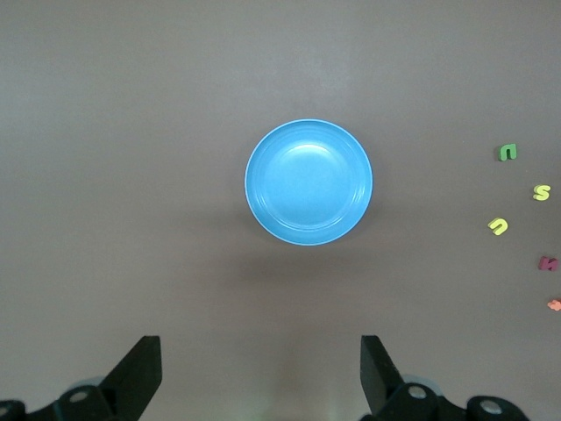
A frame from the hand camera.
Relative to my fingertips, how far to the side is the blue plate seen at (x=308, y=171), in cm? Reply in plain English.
Approximately 5.1 centimeters to the right.

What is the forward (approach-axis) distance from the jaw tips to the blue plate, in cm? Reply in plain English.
That'd be 38.8 centimeters.

